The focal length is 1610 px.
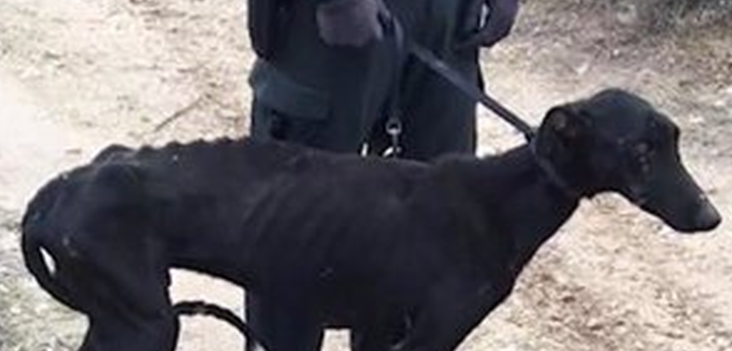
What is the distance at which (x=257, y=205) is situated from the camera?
2999mm

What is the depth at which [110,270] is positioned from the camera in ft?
9.58

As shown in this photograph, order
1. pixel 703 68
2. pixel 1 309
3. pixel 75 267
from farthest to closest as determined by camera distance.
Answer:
pixel 703 68, pixel 1 309, pixel 75 267

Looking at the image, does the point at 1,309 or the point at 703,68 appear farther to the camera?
the point at 703,68

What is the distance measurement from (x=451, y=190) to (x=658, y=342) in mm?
1527

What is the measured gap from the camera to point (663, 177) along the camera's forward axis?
298cm

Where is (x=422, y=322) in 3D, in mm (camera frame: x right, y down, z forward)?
(103, 273, 3014)

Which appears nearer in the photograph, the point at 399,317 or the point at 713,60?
the point at 399,317

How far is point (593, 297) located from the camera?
15.2ft

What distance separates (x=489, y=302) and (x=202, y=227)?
1.82 feet

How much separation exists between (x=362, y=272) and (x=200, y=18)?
13.4ft

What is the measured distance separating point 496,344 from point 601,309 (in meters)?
0.38

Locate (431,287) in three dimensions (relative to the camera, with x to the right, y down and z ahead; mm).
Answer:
(121, 208, 3002)

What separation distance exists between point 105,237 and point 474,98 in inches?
31.7

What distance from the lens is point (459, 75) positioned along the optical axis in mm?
3231

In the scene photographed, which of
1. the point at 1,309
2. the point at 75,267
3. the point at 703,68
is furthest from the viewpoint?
the point at 703,68

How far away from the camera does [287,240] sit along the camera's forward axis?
3.01 metres

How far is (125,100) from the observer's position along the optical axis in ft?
19.8

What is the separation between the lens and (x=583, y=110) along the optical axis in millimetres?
2968

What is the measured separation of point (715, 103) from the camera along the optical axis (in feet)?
20.0

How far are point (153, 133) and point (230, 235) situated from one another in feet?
9.17

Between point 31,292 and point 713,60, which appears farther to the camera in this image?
point 713,60

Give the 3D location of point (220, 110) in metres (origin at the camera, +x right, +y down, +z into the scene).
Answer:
(-0.54, -0.24, 5.96)
